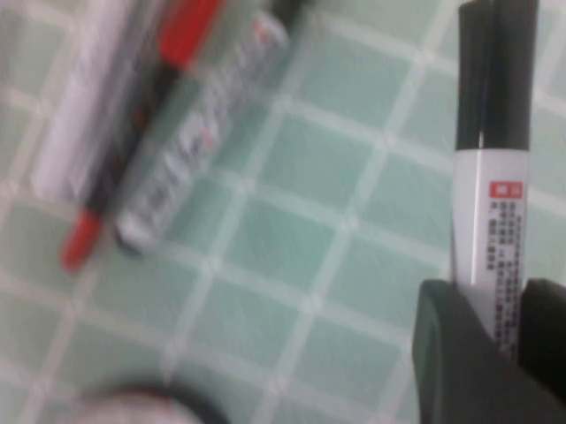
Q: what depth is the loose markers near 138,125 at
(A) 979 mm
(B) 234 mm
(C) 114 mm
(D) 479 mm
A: (B)
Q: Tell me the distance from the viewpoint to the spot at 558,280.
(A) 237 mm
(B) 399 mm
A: (A)
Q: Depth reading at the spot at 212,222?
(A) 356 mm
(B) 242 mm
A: (B)
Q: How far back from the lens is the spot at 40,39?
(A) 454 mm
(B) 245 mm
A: (B)
